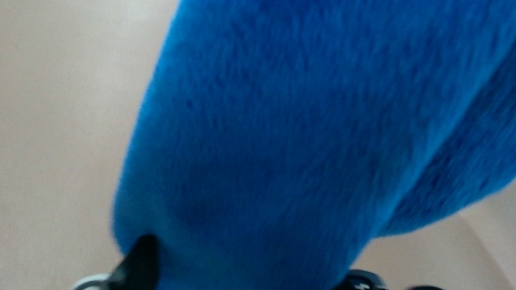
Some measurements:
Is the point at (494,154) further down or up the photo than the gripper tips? up
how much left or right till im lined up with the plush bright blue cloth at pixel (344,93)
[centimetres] 3.4 cm right
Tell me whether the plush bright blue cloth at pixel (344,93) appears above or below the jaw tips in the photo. above
